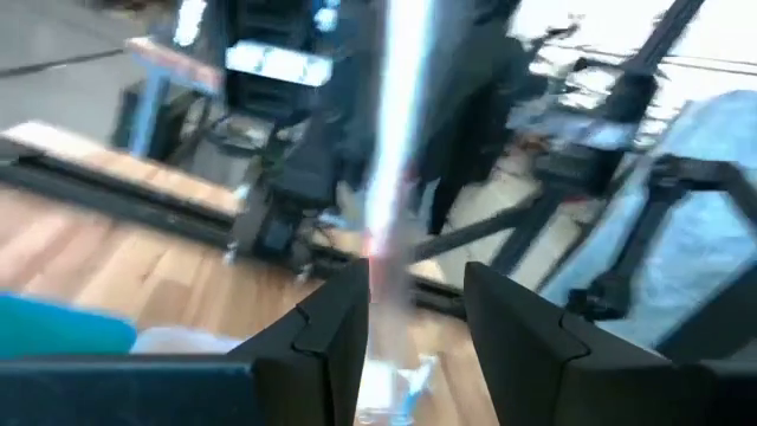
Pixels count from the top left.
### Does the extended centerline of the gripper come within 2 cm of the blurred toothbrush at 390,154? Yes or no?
no

